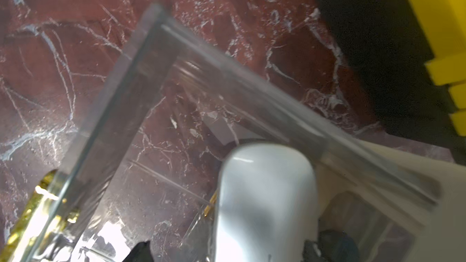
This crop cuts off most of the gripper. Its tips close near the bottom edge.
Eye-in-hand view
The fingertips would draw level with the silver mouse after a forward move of 3.8 centimetres.
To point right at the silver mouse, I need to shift 2.2 centimetres to the right and 0.0 centimetres up.
